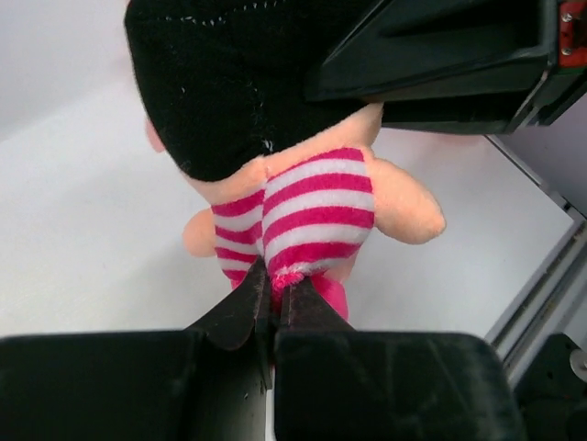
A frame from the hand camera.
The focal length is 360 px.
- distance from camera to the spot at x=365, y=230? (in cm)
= 12.5
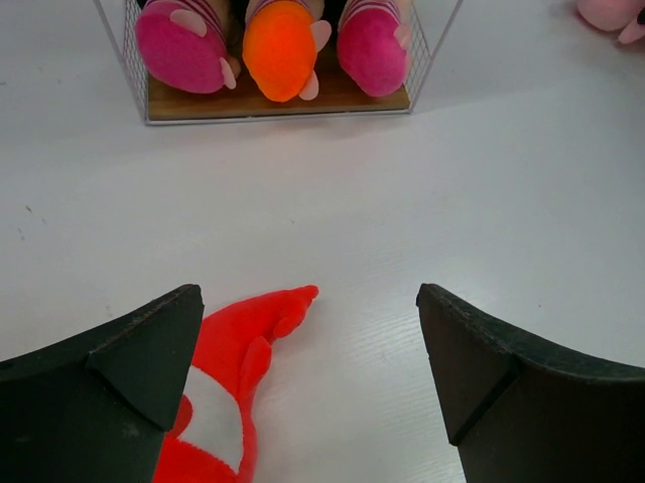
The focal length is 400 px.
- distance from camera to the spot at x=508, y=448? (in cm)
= 8.1
